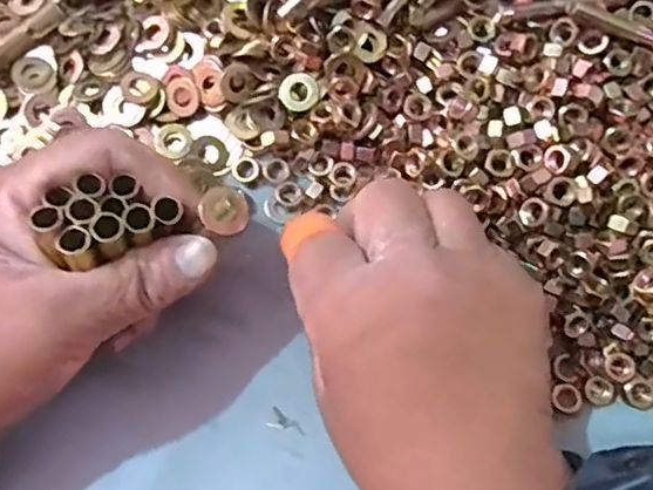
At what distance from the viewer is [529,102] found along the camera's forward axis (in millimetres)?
270

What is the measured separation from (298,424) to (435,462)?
81 mm

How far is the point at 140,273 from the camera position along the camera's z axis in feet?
0.717

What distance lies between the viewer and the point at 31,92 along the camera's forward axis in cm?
29.3

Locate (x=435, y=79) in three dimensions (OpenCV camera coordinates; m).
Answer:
(0.047, -0.071, 0.280)

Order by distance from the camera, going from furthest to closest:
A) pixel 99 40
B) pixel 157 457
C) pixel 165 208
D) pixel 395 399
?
pixel 99 40, pixel 157 457, pixel 165 208, pixel 395 399

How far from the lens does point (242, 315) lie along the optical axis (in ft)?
0.945

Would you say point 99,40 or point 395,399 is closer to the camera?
point 395,399

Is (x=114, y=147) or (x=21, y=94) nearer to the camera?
(x=114, y=147)

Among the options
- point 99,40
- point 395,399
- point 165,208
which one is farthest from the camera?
point 99,40

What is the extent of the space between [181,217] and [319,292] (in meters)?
0.054

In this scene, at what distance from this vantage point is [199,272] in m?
0.226

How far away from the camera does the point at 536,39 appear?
10.91 inches

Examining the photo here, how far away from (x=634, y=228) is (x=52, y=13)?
0.888ft

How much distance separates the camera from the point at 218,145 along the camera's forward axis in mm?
292

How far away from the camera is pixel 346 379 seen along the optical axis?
8.27 inches

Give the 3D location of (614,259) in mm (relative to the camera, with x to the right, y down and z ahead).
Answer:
(115, 6, 259)

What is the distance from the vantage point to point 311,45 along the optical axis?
27.9 cm

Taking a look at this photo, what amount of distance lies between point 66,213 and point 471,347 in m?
0.136

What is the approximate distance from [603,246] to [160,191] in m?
0.175

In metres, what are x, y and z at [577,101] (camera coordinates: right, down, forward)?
(0.105, -0.060, 0.272)

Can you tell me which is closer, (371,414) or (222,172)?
(371,414)
